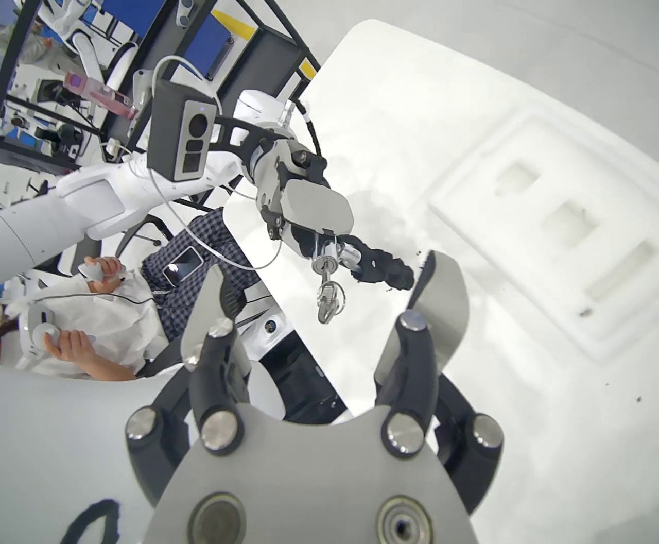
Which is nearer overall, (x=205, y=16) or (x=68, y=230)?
(x=68, y=230)

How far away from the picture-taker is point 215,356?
7.9cm

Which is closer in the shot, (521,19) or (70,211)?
(70,211)

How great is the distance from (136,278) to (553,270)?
1120mm

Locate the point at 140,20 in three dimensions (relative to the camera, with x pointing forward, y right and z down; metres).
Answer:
(1.303, -1.065, -1.418)

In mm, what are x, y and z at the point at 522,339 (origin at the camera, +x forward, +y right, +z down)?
(339, 294, 114)

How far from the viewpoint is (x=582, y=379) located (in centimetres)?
29.8

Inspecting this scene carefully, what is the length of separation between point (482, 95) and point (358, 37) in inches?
12.13

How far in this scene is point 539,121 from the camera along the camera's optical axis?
32.7 cm

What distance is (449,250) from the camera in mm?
401

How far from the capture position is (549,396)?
31.5 cm

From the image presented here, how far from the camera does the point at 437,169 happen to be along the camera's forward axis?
418 mm

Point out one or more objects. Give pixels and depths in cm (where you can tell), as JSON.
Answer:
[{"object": "foam tray", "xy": [556, 216], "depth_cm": 31.1}, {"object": "spare key", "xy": [327, 306]}]

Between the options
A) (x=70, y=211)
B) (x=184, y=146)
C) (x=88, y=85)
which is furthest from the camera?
(x=88, y=85)

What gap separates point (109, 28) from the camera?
252.6 cm

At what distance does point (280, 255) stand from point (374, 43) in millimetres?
495

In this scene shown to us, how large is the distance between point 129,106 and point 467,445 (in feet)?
3.98

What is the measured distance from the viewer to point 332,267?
167 mm
